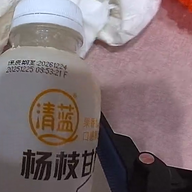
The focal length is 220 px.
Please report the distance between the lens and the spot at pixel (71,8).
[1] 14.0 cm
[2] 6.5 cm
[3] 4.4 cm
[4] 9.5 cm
4
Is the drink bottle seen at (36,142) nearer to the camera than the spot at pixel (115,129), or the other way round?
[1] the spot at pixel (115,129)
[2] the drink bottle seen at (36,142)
2
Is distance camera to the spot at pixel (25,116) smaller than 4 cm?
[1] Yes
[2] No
2
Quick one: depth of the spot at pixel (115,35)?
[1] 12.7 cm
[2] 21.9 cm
1
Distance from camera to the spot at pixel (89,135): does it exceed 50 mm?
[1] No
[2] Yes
2
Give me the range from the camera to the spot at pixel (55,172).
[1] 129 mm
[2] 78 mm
2
